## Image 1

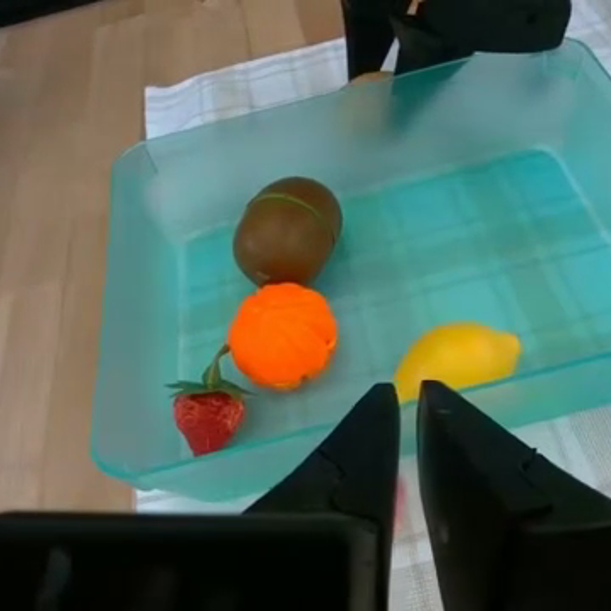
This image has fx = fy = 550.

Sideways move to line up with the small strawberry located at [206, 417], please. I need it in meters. 0.077 m to the left
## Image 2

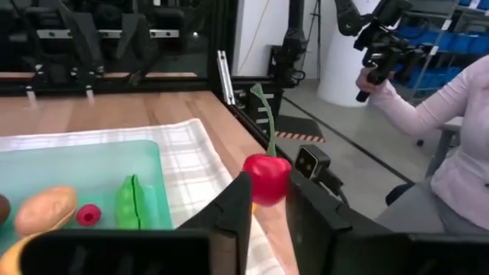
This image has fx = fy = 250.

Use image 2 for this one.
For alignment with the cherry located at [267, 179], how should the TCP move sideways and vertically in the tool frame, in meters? 0.001 m to the left, then 0.002 m up
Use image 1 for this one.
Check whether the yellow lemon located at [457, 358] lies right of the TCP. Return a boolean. true
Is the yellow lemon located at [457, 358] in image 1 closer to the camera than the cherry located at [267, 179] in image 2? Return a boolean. false
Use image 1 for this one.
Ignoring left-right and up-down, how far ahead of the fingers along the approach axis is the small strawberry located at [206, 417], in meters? 0.115 m
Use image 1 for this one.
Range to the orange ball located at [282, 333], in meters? 0.250 m
